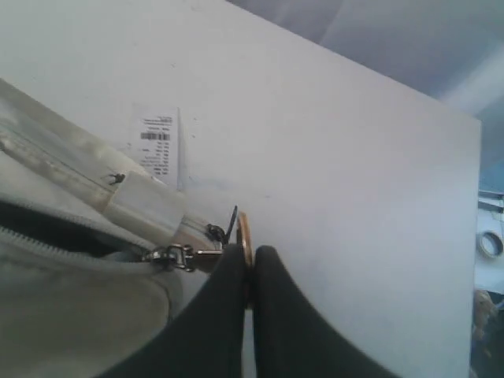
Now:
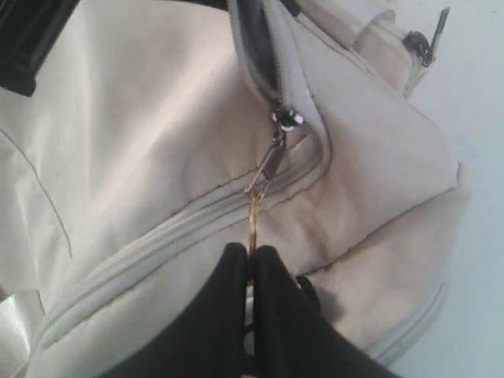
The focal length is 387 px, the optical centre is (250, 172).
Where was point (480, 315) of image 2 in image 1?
out of view
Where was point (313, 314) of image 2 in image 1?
on the gripper
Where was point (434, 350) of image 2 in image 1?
out of view
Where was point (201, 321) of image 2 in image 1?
on the gripper
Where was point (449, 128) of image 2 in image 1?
hidden
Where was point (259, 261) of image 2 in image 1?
on the gripper
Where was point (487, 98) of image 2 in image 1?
hidden
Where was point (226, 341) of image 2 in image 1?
on the gripper
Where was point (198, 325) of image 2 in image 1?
on the gripper
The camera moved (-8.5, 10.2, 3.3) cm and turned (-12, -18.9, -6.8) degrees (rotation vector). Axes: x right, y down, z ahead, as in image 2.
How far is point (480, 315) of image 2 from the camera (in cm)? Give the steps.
Same point in image 1: out of view, so can't triangulate
Depth by eye ≈ 31.8 cm
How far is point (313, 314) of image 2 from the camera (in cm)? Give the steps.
Same point in image 1: it moves with the camera, so can't triangulate
Depth by eye ≈ 8.0 cm
